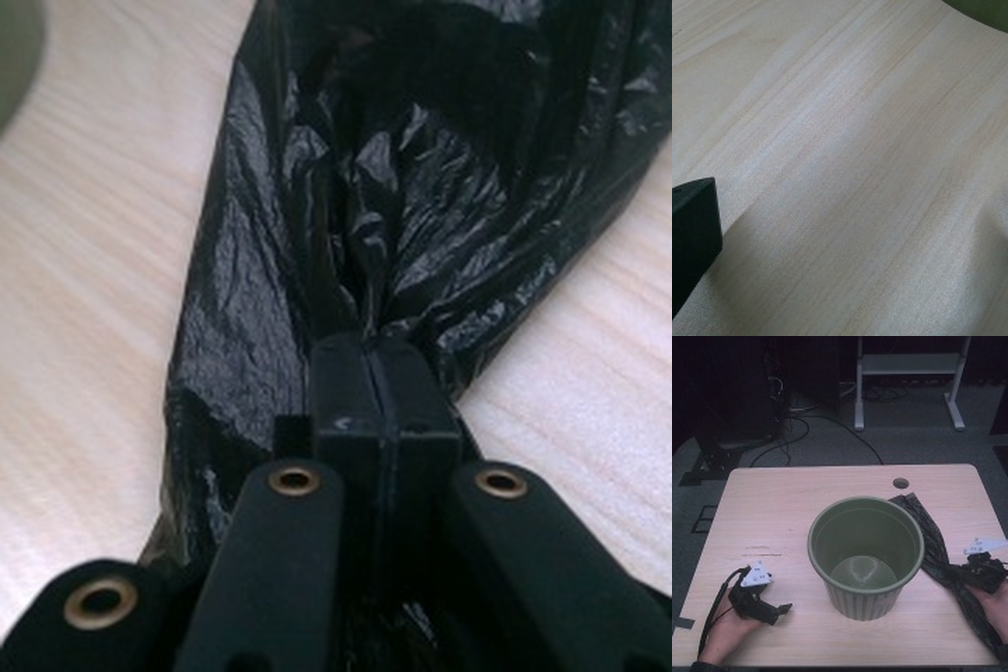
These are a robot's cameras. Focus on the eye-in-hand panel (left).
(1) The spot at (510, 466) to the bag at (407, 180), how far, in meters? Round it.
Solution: 0.07 m
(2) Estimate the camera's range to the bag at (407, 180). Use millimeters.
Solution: 131 mm
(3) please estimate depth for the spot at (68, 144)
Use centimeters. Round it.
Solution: 16 cm
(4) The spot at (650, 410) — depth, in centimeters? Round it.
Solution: 12 cm
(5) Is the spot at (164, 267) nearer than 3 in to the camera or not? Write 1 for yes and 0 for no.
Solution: 0
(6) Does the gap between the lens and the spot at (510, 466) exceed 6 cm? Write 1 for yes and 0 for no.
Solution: 1
